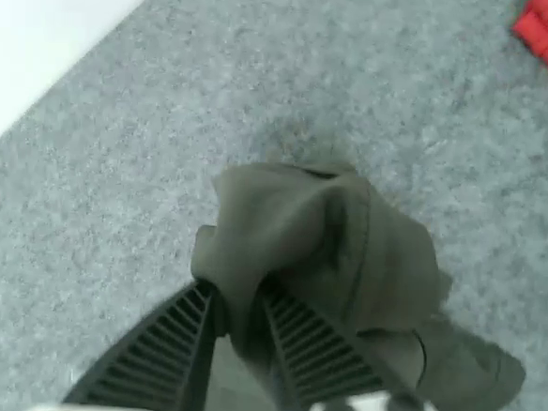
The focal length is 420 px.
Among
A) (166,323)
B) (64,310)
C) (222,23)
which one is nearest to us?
(166,323)

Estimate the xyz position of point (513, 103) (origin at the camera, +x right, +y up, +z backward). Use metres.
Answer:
(0.158, 0.067, -0.285)

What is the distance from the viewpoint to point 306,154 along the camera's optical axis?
0.304 metres

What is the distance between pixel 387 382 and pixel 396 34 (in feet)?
0.945

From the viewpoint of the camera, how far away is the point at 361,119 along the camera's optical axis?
0.994 feet

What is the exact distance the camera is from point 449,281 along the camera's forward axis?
0.869ft

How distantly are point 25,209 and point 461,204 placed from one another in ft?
1.067

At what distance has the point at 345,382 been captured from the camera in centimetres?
8.5

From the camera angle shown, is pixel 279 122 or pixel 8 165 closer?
pixel 279 122

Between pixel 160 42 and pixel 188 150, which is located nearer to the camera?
pixel 188 150

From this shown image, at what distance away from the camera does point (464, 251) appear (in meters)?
0.268

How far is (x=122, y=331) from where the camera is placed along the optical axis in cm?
29.6

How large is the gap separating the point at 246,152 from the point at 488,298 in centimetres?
18.6

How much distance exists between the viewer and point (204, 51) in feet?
1.129

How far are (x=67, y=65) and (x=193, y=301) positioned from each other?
1.069ft

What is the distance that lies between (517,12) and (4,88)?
39.1 cm

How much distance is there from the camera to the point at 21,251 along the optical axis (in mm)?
329

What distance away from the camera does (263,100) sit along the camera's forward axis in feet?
1.057

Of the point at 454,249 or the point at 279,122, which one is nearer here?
the point at 454,249

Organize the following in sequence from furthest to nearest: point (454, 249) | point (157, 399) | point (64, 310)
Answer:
1. point (64, 310)
2. point (454, 249)
3. point (157, 399)

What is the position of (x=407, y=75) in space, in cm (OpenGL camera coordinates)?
(9.5, 9.2, -30.4)

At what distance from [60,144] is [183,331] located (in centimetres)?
30.1

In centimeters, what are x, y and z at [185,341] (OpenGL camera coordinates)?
(-2.1, -3.2, -9.8)
